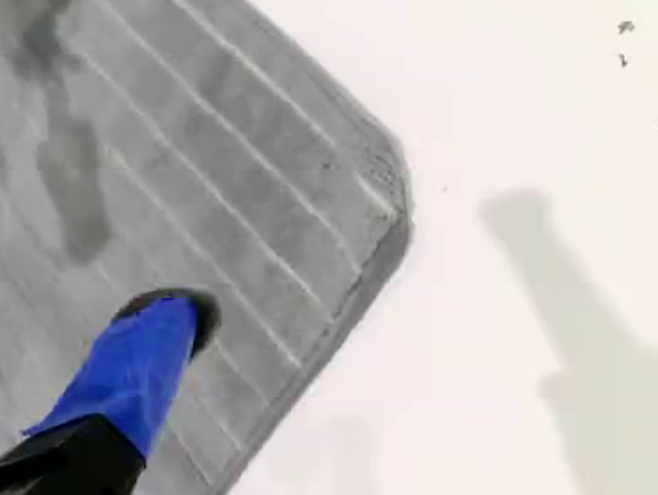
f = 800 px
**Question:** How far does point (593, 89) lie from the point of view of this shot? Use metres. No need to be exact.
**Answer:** Looks like 0.23 m.

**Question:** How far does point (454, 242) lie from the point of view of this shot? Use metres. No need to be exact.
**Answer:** Looks like 0.25 m.

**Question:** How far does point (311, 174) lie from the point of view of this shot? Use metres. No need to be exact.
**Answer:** Looks like 0.28 m.

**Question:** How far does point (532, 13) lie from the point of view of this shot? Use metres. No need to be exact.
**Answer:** Looks like 0.23 m.

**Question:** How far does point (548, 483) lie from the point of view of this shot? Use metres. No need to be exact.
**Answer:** Looks like 0.24 m.

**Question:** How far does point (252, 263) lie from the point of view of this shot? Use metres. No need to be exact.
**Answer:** Looks like 0.29 m.

